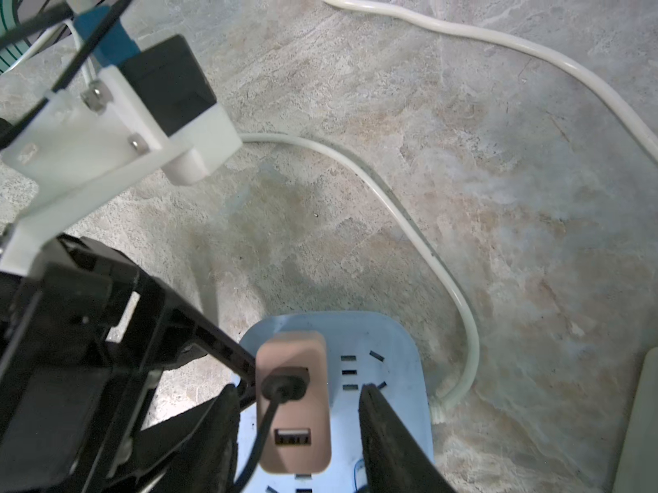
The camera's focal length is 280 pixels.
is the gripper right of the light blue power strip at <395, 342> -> No
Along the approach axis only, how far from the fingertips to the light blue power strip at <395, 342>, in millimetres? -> It's 41 millimetres.
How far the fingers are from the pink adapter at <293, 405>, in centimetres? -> About 0.2 centimetres from the pink adapter at <293, 405>.
